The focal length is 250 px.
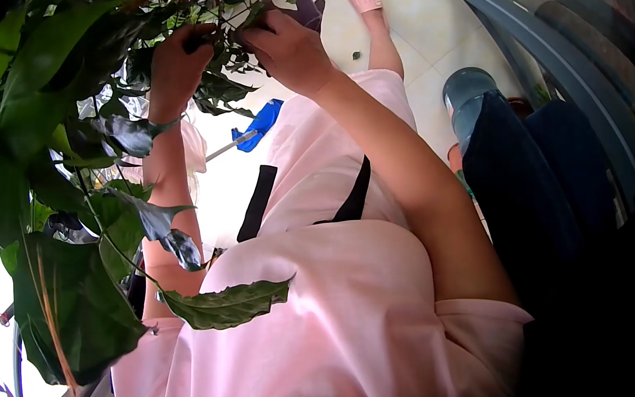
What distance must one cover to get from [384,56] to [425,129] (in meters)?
0.569

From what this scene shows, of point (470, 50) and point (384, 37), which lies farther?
point (470, 50)

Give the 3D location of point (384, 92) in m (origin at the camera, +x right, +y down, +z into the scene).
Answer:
(0.142, -0.219, 0.480)

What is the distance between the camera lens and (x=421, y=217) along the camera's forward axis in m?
0.265

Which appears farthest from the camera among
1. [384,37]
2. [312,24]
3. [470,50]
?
[470,50]

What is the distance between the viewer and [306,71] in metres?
0.257

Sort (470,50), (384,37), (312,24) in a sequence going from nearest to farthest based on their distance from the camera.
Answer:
(312,24), (384,37), (470,50)

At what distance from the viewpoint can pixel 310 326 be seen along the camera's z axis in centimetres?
16.3

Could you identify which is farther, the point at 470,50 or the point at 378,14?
the point at 470,50

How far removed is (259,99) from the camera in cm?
109.5

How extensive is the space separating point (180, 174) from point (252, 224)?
155 millimetres

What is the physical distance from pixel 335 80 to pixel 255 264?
0.740 ft

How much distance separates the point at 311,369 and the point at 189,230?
0.221 meters

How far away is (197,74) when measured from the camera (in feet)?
0.742

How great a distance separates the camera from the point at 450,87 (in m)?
0.851

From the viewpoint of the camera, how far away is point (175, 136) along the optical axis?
23.9 cm

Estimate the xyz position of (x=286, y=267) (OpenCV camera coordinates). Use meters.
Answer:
(-0.024, 0.054, 0.192)

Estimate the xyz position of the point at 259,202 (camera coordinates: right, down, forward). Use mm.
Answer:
(-96, 7, 407)

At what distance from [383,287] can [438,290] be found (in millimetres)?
75

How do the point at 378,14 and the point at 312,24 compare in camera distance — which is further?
the point at 378,14

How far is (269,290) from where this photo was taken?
0.179 m

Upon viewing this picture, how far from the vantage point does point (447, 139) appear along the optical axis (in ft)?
3.438

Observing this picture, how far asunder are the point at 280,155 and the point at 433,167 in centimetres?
33.4
